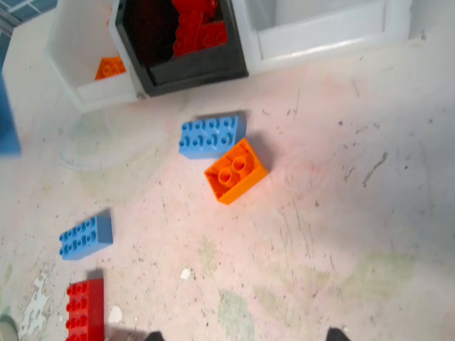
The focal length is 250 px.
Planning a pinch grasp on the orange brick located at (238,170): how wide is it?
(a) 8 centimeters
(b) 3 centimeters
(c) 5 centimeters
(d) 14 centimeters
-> c
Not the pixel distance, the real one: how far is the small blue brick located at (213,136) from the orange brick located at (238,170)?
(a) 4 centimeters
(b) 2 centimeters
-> a
